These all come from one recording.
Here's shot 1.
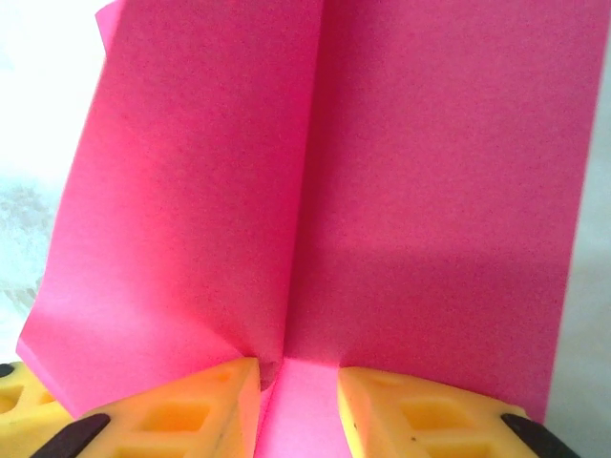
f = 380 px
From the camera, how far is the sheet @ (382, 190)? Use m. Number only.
0.073
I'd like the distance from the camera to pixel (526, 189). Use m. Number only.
0.064
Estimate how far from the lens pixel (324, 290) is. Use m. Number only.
0.083
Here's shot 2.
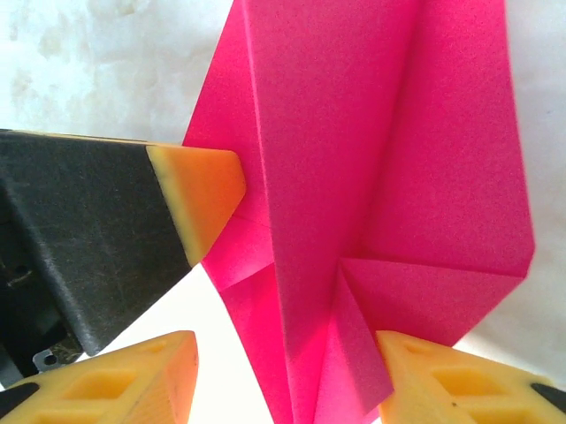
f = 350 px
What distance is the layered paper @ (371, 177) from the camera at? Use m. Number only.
0.100
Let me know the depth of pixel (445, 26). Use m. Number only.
0.090
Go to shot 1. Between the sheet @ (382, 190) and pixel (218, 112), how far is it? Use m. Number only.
0.036
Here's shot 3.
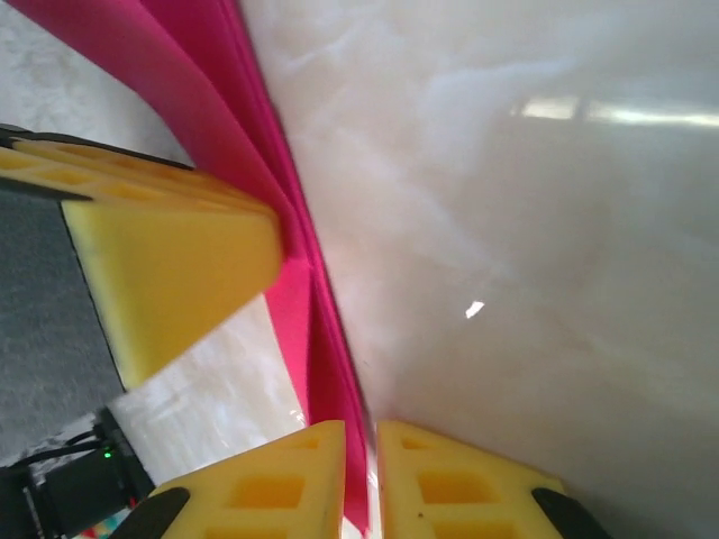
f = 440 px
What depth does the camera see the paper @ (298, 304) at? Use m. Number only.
0.099
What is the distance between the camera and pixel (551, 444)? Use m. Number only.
0.065
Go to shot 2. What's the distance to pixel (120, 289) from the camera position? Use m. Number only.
0.080
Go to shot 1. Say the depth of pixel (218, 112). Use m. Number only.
0.074
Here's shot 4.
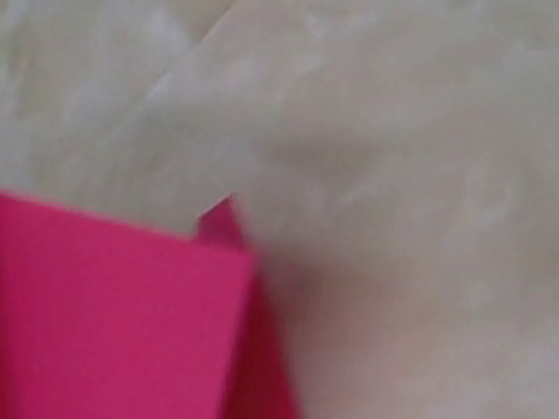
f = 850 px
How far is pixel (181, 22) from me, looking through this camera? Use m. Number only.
0.269
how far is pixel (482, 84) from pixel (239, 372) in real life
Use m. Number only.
0.092
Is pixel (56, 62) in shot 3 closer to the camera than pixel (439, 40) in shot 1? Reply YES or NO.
NO
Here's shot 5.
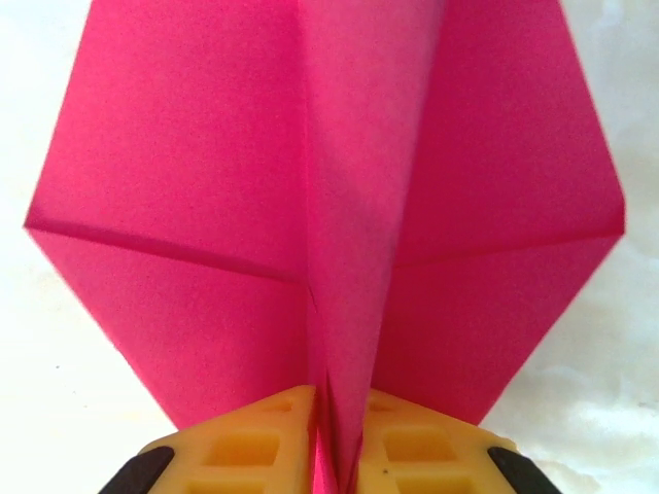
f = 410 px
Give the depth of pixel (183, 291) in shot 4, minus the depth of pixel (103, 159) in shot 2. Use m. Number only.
0.100
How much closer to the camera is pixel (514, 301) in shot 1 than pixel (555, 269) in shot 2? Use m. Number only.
0.021
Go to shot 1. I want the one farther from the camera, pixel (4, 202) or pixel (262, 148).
pixel (4, 202)
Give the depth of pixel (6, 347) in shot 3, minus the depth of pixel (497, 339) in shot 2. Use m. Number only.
-0.033
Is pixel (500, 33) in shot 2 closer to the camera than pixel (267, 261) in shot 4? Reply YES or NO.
YES
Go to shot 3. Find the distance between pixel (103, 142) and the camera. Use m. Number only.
0.193
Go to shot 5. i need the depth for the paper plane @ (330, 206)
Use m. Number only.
0.076
